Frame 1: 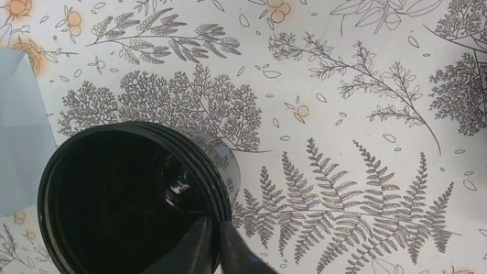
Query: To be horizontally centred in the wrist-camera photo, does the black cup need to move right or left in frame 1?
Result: Right
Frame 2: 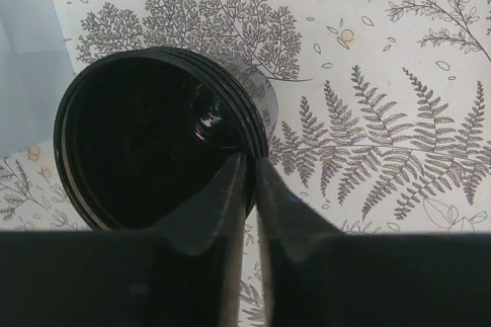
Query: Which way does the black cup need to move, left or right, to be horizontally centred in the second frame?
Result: Right
